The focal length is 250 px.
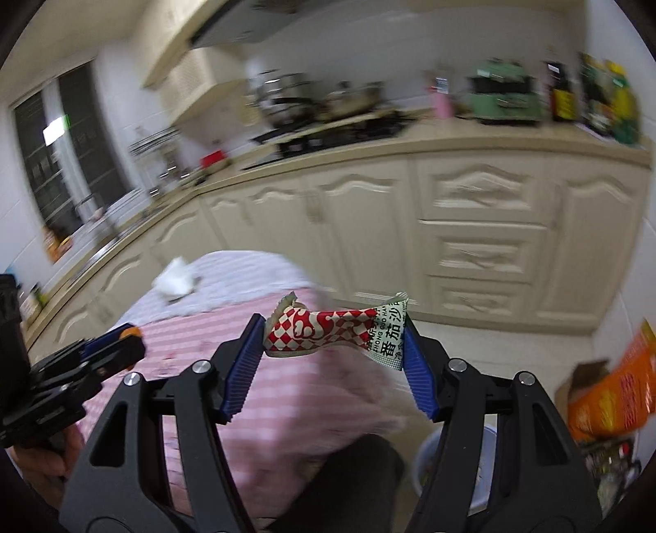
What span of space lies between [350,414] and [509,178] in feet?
2.19

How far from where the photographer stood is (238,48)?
117.2 centimetres

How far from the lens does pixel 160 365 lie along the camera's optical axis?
305 mm

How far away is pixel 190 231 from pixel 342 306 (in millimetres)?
974

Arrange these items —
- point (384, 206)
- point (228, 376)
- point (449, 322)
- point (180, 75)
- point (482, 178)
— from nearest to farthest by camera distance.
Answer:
point (228, 376), point (482, 178), point (384, 206), point (449, 322), point (180, 75)

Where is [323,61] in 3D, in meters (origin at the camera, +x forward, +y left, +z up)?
(1.066, 0.031, 1.027)

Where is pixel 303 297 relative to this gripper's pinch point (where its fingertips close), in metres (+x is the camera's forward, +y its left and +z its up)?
(0.223, 0.038, -0.025)

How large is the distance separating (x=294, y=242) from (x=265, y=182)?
30.4 cm

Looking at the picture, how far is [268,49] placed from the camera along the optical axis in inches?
44.84

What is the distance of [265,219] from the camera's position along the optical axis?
1166 mm

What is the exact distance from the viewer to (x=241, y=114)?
59.28 inches

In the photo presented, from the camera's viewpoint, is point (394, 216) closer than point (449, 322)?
Yes

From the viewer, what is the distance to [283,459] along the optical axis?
181mm

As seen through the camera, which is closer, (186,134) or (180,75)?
(180,75)

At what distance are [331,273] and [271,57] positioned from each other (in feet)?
4.39

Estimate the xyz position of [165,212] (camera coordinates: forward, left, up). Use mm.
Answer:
(1176, 911, 227)

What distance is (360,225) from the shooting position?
907mm

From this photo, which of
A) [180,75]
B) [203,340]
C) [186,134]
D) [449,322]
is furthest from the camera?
[186,134]

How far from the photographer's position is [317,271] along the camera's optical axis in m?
1.21

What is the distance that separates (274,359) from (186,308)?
253 mm

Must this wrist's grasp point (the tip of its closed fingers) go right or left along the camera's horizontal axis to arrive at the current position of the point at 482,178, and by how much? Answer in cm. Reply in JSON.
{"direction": "right", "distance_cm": 41.9}

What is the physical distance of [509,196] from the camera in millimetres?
561

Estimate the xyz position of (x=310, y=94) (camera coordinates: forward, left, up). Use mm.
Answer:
(1027, 89, 756)

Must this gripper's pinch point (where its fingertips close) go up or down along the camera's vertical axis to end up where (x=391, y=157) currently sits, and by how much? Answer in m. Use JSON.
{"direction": "up", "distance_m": 0.317}

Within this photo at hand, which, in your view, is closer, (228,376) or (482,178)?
(228,376)

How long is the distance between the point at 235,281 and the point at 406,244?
1.998 feet

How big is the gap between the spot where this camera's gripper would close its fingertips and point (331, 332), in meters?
0.02
